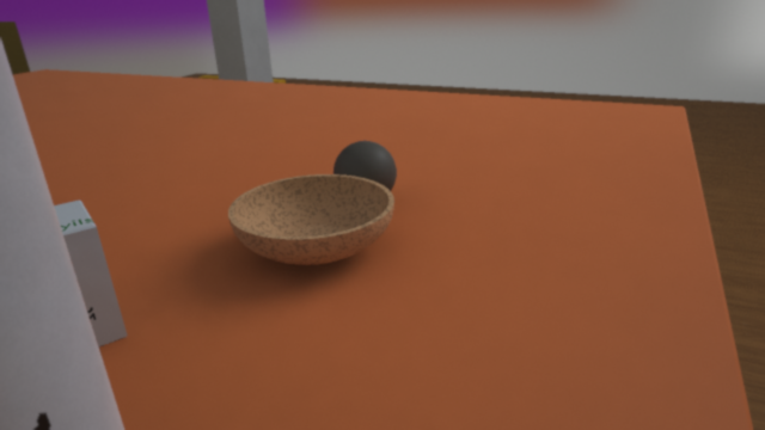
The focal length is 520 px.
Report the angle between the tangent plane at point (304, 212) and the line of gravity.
52°
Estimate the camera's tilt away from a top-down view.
66°
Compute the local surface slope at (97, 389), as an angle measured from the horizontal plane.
90°
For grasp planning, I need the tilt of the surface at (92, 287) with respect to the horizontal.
90°
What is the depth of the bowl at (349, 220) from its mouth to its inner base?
2.3 cm
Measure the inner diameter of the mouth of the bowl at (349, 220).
7.9 cm
